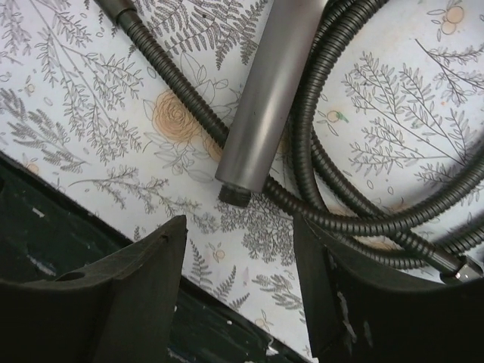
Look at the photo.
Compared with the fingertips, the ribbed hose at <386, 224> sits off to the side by 97 mm right.
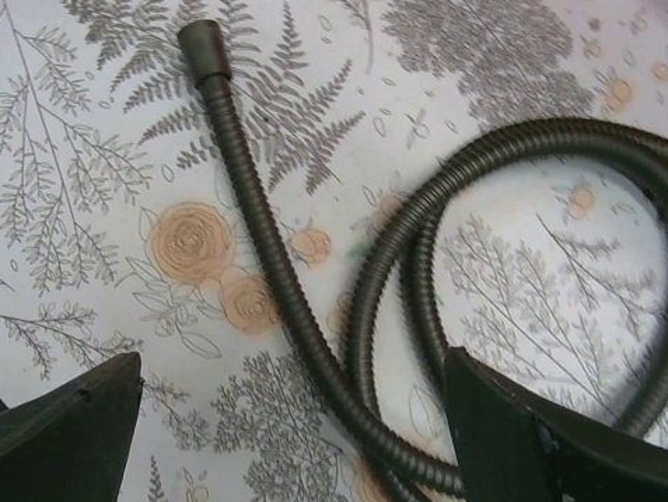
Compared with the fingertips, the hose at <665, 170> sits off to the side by 174 mm right.
